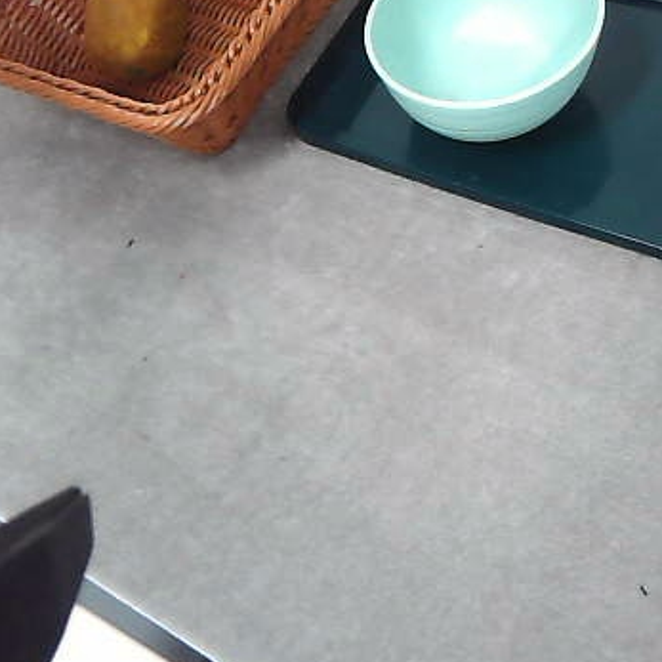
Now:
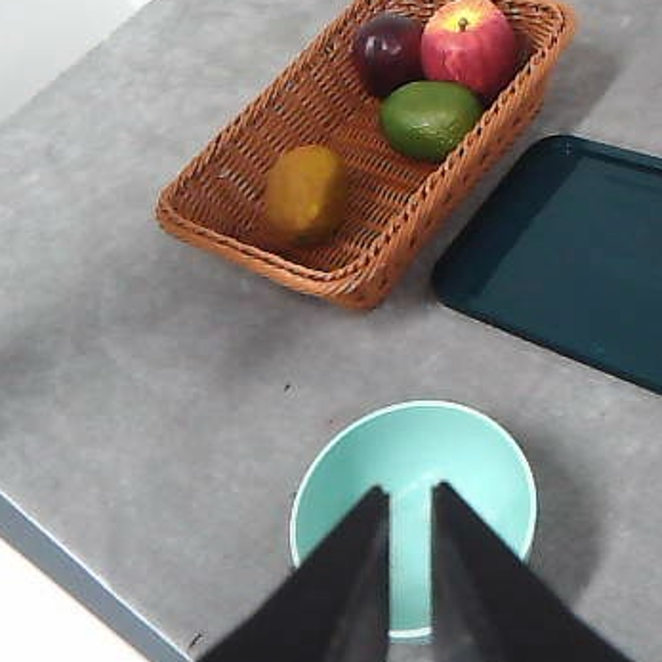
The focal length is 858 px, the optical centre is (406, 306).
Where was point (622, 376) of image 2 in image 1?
[498, 205]
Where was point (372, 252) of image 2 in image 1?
[212, 79]
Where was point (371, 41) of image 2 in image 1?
out of view
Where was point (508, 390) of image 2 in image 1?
[377, 228]
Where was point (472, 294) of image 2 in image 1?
[335, 129]
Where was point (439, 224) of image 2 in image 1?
[294, 49]
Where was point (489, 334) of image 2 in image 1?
[354, 170]
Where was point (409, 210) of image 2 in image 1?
[252, 28]
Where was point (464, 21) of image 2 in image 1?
out of view
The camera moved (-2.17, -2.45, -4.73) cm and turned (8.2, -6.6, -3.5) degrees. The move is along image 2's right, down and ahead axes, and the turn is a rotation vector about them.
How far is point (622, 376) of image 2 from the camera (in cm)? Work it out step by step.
Match in image 1: (498, 205)
Lens distortion: small
Without the rotation = (498, 205) rotated by (-8.2, 6.6, 3.5) degrees = (601, 336)
Disparity in y = 336 - 376 = -40 px
Pixels from centre = 336 - 306 = 30 px
Depth = (focal length × move down - pixels from centre × move ahead) / disparity = (858 × (-2.45) - 30 × (-4.73)) / (-40) = (-2102.1 - (-141.9)) / (-40) = -1960.2 / (-40) = 49.0 cm
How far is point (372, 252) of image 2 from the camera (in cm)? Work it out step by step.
Match in image 1: (212, 79)
Lens distortion: small
Without the rotation = (212, 79) rotated by (-8.2, 6.6, 3.5) degrees = (327, 201)
Disparity in y = 201 - 252 = -51 px
Pixels from centre = 201 - 306 = -105 px
Depth = (focal length × move down - pixels from centre × move ahead) / disparity = (858 × (-2.45) - (-105) × (-4.73)) / (-51) = (-2102.1 - 496.65) / (-51) = -2598.75 / (-51) = 51.0 cm
